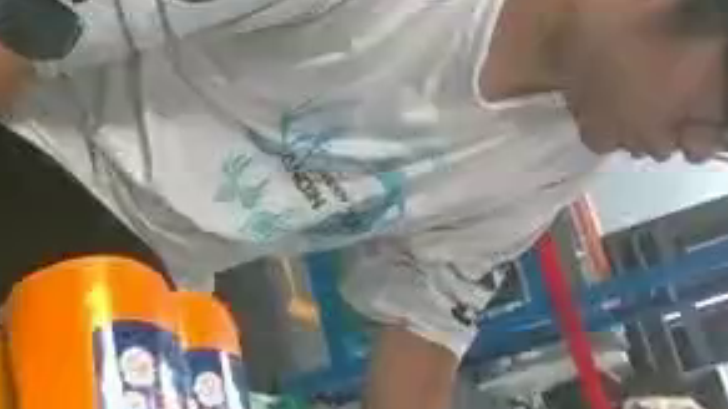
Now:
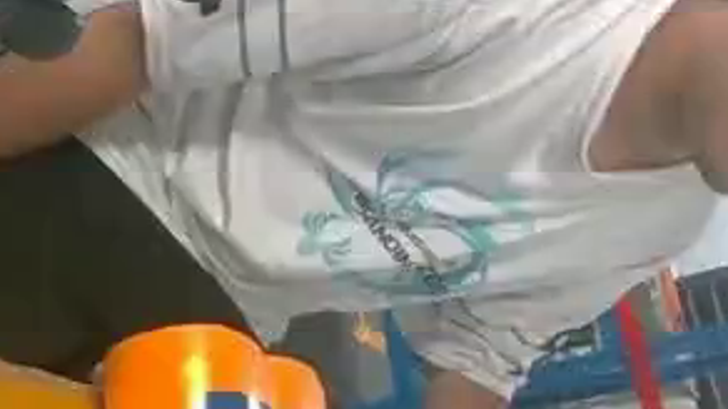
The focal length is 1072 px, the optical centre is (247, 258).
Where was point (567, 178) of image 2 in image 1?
[462, 113]
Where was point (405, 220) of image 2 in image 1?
[315, 167]
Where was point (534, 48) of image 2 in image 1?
out of view
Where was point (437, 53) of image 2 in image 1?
out of view
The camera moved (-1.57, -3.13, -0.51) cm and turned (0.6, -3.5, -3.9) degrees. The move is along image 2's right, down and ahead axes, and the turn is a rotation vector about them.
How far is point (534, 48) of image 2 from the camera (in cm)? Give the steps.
Same point in image 1: out of view, so can't triangulate
Estimated depth ~ 66.6 cm
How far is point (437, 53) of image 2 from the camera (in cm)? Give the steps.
Same point in image 1: out of view, so can't triangulate
Estimated depth ~ 67.0 cm
